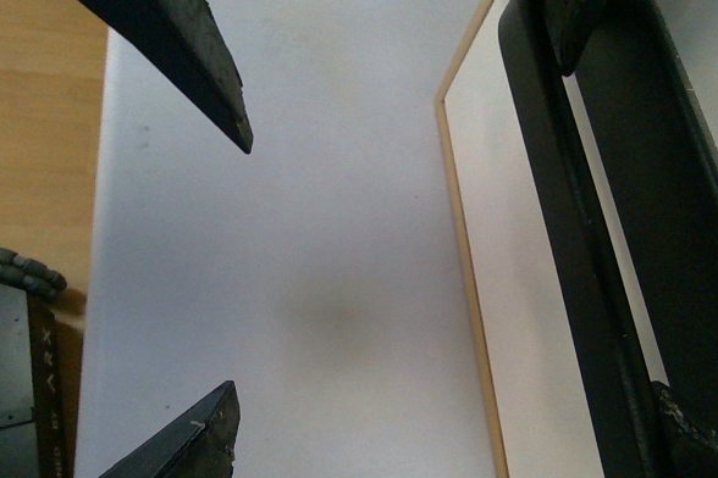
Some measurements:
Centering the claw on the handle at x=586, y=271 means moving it 3 centimeters to the right and 2 centimeters up.
